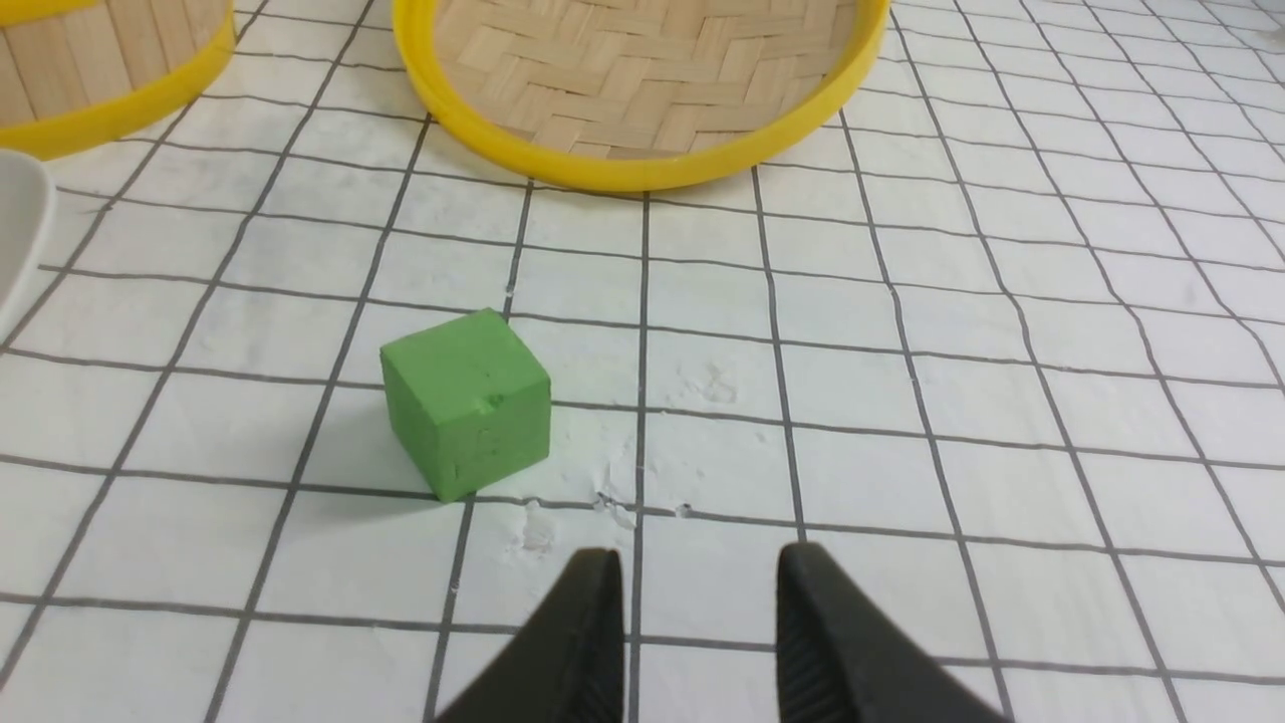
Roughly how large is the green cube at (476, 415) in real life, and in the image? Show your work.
Actual size ~ 4.6 cm
Edges: (435, 328), (505, 476)
Size in pixels = sqrt((505 - 435)**2 + (476 - 328)**2) = 164 px
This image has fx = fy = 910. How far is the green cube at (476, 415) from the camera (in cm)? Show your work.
Distance = focal length * actual size / size in pixels = 910 * 4.6 / 164 = 25.5 cm
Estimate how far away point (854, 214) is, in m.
0.387
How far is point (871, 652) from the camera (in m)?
0.086
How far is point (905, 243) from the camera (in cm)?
37.7
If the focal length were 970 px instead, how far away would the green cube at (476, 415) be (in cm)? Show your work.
Distance = focal length * actual size / size in pixels = 970 * 4.6 / 164 = 27.2 cm
